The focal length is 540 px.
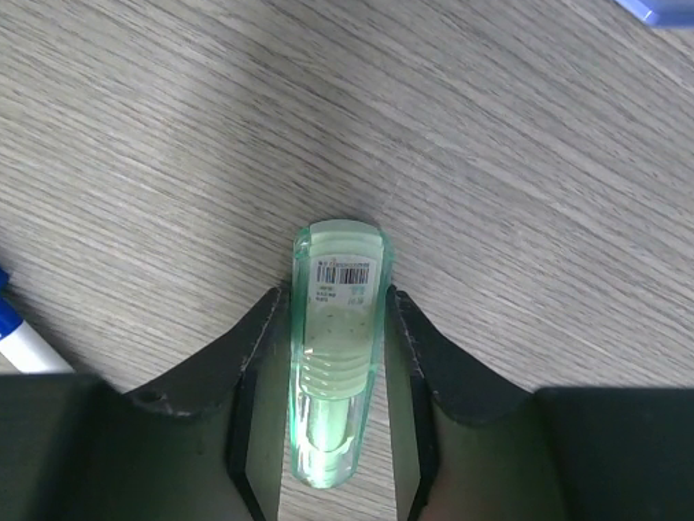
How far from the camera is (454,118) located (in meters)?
0.139

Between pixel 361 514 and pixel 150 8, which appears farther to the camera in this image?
pixel 361 514

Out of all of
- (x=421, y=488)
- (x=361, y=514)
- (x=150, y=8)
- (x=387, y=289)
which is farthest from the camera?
(x=361, y=514)

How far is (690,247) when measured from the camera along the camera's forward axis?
163mm

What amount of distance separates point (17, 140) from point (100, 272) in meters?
0.039

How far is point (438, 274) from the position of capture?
15.6cm

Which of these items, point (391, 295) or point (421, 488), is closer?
point (421, 488)

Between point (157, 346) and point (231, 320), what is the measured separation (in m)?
0.023

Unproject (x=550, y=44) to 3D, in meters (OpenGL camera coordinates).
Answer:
(0.052, 0.056, -0.135)

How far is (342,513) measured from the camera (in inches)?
7.37

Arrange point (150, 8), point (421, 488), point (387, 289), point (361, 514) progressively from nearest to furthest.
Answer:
1. point (421, 488)
2. point (150, 8)
3. point (387, 289)
4. point (361, 514)

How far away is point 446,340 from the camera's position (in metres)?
0.104

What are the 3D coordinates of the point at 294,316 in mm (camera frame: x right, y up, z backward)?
(-14, -14, -142)

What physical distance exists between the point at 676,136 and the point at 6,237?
184mm

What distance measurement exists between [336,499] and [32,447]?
16.8 centimetres

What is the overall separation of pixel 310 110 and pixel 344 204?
2.7 centimetres

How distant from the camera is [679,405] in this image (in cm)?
3.4

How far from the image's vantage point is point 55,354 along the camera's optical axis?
15.0 centimetres

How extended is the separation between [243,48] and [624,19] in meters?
0.098

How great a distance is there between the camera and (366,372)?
14.8cm

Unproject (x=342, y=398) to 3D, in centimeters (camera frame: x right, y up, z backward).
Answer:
(-0.1, -3.7, -14.7)

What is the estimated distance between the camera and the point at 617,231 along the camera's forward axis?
6.21 inches

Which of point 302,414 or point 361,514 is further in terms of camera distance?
point 361,514
